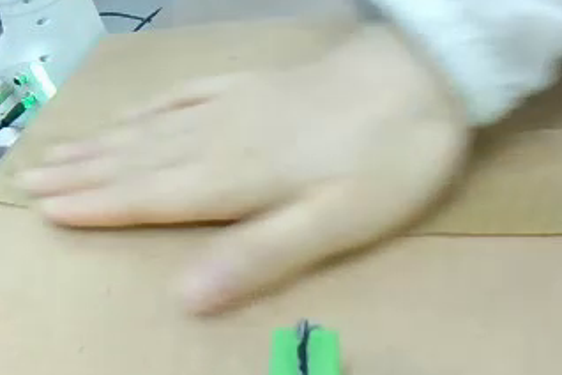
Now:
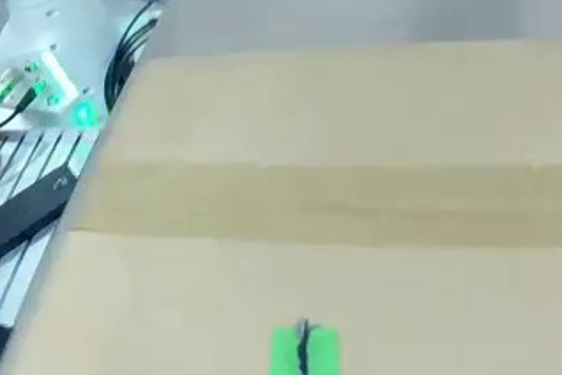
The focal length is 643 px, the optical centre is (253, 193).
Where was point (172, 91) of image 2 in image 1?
[112, 58]
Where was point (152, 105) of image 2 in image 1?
[87, 72]
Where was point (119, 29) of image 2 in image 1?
hidden
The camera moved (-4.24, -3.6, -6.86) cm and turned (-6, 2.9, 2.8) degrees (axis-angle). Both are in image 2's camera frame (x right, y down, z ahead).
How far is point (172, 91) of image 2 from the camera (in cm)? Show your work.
In image 1: (112, 58)
Lens distortion: small
With the camera's turn undone = (112, 58) rotated by (6, -2.9, -2.8) degrees = (65, -8)
Shift in x = 65 - 172 = -107 px
Pixels from centre = 65 - 253 = -188 px
Depth = (focal length * move right - pixels from centre * move ahead) / shift = (643 * (-4.24) - (-188) * (-6.86)) / (-107) = (-2726.32 - 1289.68) / (-107) = -4016 / (-107) = 37.5 cm
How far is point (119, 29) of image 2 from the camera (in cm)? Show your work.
In image 1: hidden, so can't triangulate
Estimated depth ~ 77.7 cm
